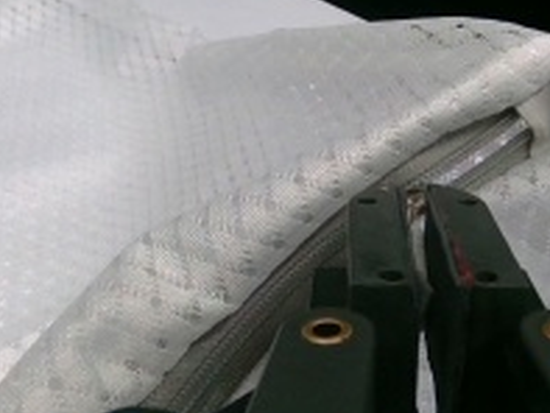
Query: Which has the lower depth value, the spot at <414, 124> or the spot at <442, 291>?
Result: the spot at <442, 291>
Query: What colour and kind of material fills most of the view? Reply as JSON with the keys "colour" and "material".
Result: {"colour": "white", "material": "fabric"}
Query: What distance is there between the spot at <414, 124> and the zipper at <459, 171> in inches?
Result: 0.6 in
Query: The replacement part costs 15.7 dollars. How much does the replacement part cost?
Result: 15.7 dollars
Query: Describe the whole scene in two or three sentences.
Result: A pale, shiny fabric with a fine patterned texture fills much of the view, with a folded edge running diagonally across it. A grey zipper lies along that edge. A dark gripper reaches in from the lower right, with its two jaws at the zipper.
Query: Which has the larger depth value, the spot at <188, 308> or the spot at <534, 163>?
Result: the spot at <534, 163>
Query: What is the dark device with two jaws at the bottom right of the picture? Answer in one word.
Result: Gripper
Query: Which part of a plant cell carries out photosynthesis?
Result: The chloroplast
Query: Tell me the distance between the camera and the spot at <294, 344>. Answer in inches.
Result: 2.7 in
